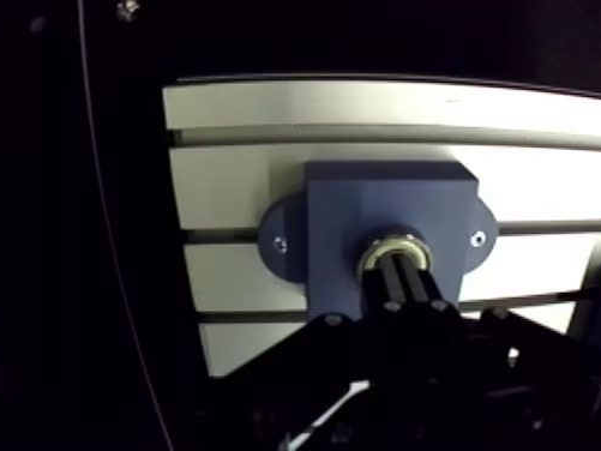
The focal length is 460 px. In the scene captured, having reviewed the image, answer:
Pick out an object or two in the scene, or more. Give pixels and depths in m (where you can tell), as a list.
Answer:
- blue housing (344, 198): 0.190 m
- bearing (385, 248)

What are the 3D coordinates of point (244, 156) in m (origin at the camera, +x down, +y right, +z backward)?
(-0.031, -0.025, -0.206)

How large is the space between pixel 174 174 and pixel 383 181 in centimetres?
9.5

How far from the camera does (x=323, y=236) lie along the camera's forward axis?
0.197 metres

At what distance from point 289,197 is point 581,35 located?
16.8 cm

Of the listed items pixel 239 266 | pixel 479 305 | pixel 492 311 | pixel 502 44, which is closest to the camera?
pixel 492 311

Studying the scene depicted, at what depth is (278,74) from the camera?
0.193m

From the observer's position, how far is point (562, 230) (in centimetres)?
23.3

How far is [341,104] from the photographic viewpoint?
0.648 ft

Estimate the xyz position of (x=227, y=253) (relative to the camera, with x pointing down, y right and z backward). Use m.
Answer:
(0.014, -0.036, -0.228)

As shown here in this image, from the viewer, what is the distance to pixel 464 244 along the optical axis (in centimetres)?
20.0

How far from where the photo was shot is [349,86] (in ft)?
0.636

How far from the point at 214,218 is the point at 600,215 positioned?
215 mm

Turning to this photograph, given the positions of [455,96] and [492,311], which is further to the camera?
[455,96]

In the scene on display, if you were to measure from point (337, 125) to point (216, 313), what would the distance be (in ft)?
0.403

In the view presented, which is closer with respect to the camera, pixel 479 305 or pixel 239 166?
pixel 239 166

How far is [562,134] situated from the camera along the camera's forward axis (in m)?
0.210

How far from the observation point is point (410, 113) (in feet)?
0.655
